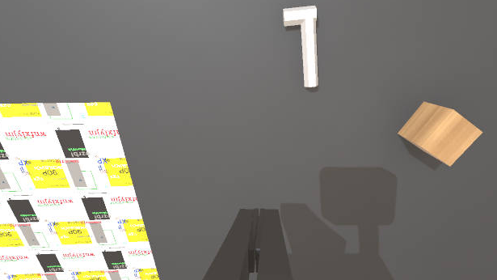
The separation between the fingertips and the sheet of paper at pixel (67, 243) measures 191 mm.
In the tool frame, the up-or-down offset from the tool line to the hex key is 87 mm up.
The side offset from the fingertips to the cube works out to 111 mm right.
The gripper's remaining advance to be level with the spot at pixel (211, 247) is 61 mm.
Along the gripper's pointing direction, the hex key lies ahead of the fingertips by 57 mm.
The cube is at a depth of 142 mm.
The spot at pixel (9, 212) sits 212 mm from the gripper's fingertips.
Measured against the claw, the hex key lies right.
